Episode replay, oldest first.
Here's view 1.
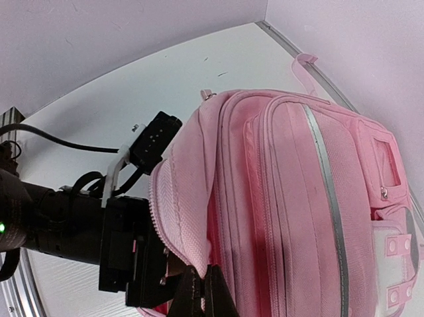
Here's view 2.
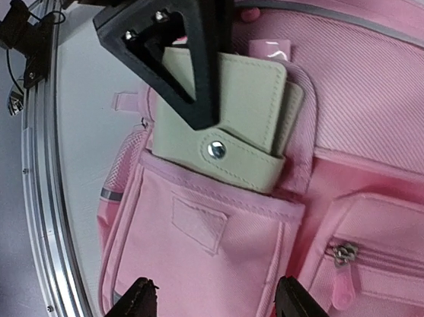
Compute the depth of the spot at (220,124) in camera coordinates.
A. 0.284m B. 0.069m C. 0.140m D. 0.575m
C
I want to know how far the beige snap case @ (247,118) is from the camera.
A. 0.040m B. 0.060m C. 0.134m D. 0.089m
C
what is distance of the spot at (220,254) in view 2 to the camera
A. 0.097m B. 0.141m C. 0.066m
B
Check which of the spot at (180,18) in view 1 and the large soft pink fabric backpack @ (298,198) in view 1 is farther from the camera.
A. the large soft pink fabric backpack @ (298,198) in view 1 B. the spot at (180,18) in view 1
B
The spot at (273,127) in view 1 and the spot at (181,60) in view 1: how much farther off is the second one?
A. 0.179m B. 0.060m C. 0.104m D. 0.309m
D
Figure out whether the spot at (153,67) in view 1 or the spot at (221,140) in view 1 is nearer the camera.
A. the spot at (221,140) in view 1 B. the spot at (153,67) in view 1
A
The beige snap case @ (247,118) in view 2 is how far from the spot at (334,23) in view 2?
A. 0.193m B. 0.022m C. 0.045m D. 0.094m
D
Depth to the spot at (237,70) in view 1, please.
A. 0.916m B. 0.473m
B
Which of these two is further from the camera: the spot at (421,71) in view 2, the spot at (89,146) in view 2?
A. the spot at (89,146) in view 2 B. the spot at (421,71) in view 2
A
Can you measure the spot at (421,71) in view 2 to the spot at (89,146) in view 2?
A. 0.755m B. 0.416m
B
